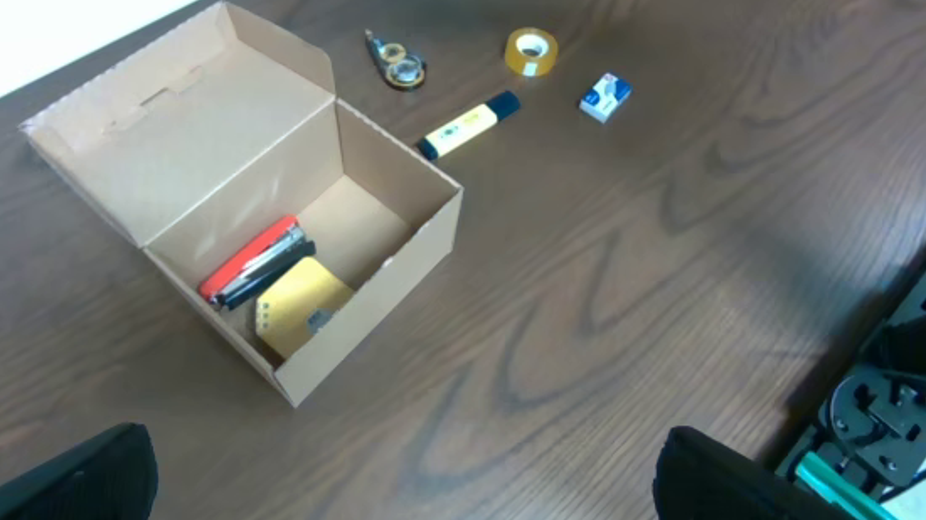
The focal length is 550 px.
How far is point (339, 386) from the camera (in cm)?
43.6
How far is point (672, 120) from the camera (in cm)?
56.8
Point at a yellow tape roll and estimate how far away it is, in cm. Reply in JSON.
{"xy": [529, 44], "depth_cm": 59.6}
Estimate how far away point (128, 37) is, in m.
0.62
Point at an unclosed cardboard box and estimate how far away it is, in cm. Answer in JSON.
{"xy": [207, 142], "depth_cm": 43.2}
